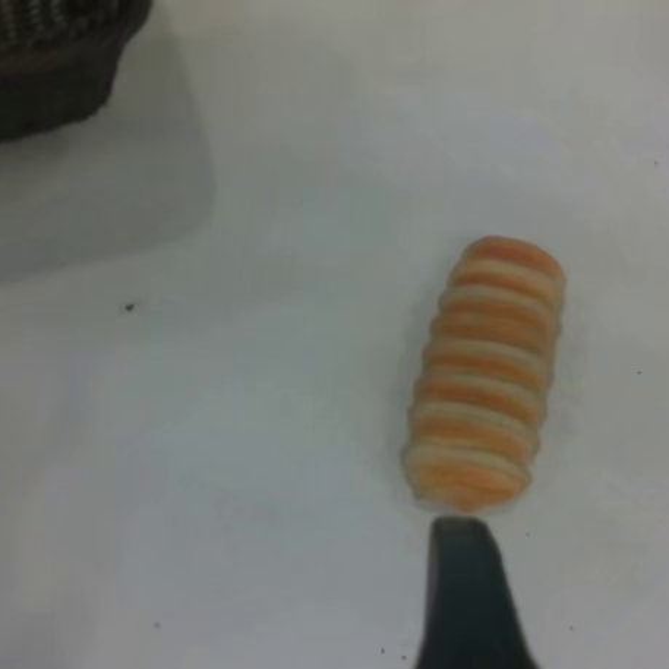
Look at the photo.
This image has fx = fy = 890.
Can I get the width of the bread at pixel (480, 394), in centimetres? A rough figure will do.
roughly 6 centimetres

